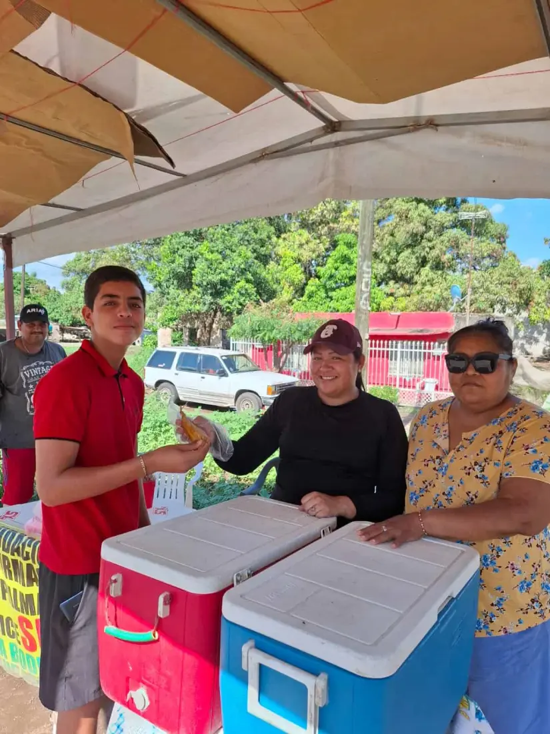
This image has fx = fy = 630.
Question: How far away from the viewer does the red polo shirt at pixel <100, 442> sit (m)? Round it.
Answer: 1.7

Question: Range to the maroon baseball cap at pixel <337, 337> (m)? Round it.
Answer: 2.0

Question: Which is further into the scene, the dark sunglasses at pixel <476, 362> or the white cooler lid at pixel <354, 600>?
Answer: dark sunglasses

Question: Nearer to camera: the point at <535, 508>, or the point at <288, 474>?
Answer: point at <535, 508>

Question: does the woman wearing maroon baseball cap at pixel <330, 438> sit further than 3.7 m away from the lens
Reply YES or NO.
Answer: NO

Question: Which is the far one, the point at <123, 591> or the point at <80, 101>?
Answer: point at <80, 101>

Question: Give me the direct distance from the white cooler lid at pixel <354, 600> to the dark sunglasses at pixel <476, 362>. I need it in m. Round it.
Answer: 0.7

